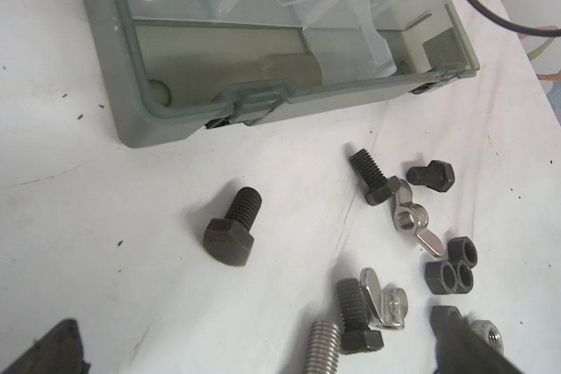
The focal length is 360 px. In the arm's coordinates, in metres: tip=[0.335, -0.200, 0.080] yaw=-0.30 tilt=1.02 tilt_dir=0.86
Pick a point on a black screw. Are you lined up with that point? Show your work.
Black screw: at (229, 241)
Where the gripper would land, going straight down: (159, 331)
Offset right in the image ≈ 0.021 m
Offset up in the image ≈ 0.034 m
Image right, in the arm's axes = (cos(yaw), sin(yaw)) = (cos(-0.30), sin(-0.30)) = (0.955, -0.296)
Image up, in the arm's axes = (-sin(yaw), cos(yaw)) = (0.296, 0.955)
Move = offset right * image right + offset up * image up = 0.021 * (0.955, -0.296) + 0.034 * (0.296, 0.955) = (0.030, 0.026) m
Target = tip + move = (0.335, -0.200) + (0.030, 0.026) = (0.365, -0.174) m
Distance to move = sqrt(0.030^2 + 0.026^2) = 0.040 m
Lined up (within 0.02 m)? 0.040 >= 0.02, so no
